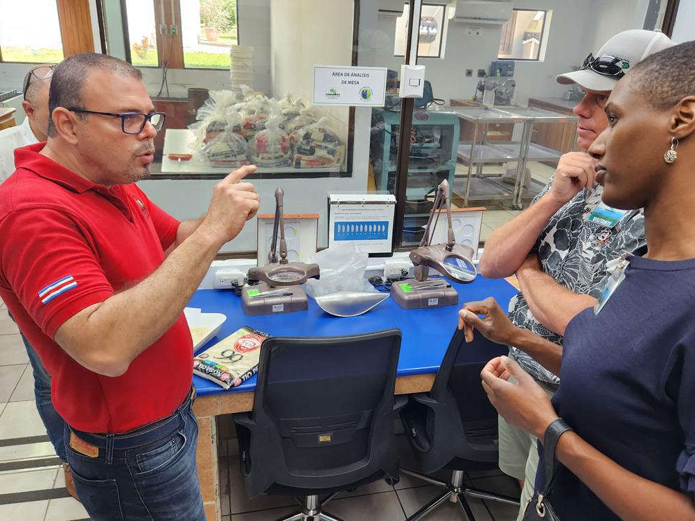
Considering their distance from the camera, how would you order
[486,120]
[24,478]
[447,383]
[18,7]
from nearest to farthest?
[447,383] < [24,478] < [486,120] < [18,7]

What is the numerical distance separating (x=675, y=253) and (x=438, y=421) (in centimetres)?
124

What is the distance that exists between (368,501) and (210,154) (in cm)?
187

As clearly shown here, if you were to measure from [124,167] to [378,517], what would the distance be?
1.75m

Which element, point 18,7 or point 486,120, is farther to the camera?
point 18,7

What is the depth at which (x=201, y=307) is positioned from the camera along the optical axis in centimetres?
219

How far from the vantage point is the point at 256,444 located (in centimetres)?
166

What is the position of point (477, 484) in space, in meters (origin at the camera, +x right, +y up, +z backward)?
(0.59, -1.03, -2.36)

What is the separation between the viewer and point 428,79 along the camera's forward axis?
281 cm

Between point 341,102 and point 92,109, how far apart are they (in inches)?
63.8

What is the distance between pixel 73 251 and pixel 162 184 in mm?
1756

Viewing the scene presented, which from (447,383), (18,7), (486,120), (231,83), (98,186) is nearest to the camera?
(98,186)

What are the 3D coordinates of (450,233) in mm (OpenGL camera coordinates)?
(461, 123, -2287)

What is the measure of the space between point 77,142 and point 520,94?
3.80 m

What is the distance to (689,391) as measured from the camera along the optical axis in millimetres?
689

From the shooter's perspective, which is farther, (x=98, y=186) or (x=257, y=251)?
(x=257, y=251)

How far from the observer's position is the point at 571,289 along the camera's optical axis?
136 cm

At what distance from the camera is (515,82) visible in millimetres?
4043

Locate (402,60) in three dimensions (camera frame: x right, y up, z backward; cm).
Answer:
(27, 100, -254)

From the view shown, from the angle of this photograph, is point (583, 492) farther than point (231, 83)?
No

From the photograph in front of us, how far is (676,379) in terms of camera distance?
72 cm

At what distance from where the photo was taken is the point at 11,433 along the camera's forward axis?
8.03 feet

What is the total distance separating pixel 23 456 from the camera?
2316mm
